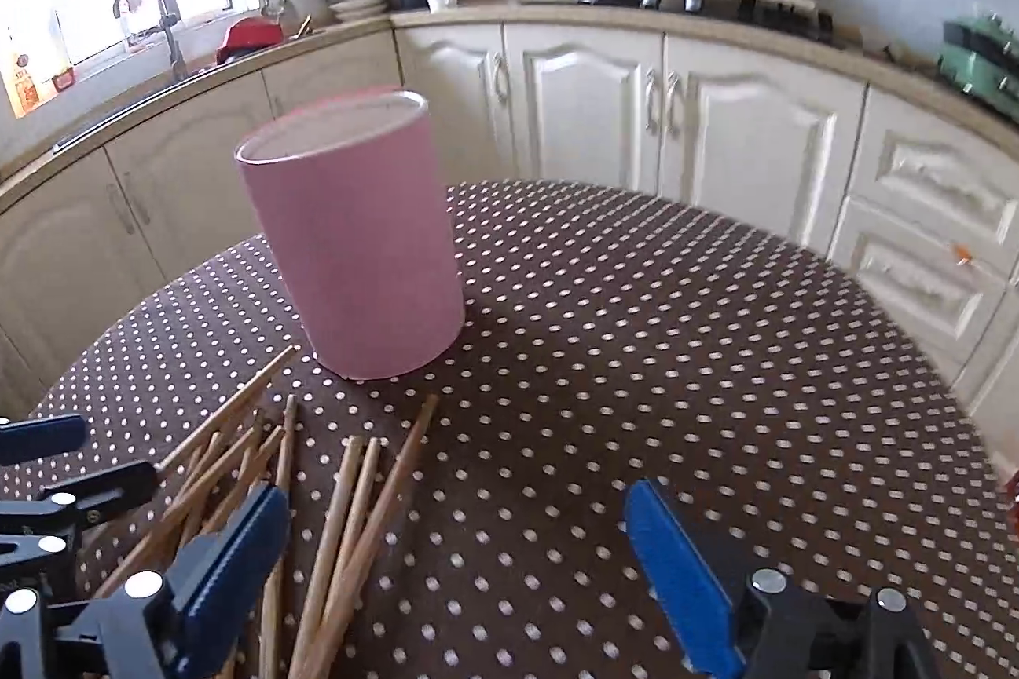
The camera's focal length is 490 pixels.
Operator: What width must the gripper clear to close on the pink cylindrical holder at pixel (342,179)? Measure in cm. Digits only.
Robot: 7.2
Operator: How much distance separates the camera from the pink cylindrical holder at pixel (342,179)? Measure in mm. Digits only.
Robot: 152
